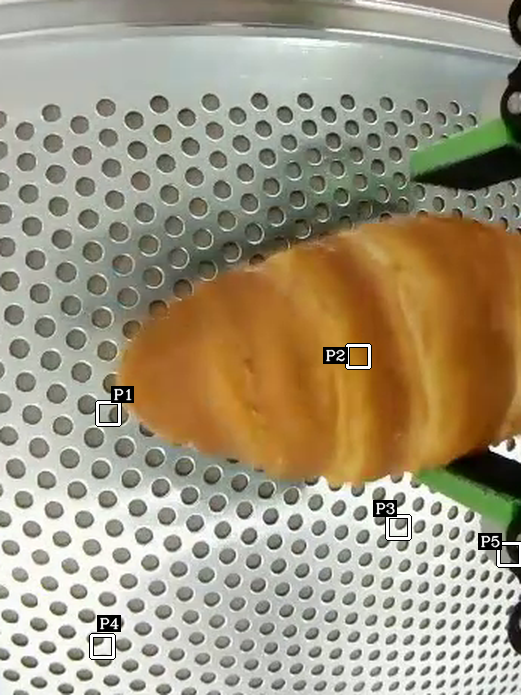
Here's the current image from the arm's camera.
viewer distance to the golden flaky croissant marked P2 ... 108 millimeters
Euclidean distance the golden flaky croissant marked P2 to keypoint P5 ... 51 millimeters
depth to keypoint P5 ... 95 millimeters
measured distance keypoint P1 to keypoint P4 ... 68 millimeters
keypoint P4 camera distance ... 132 millimeters
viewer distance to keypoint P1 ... 130 millimeters
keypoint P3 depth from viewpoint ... 163 millimeters
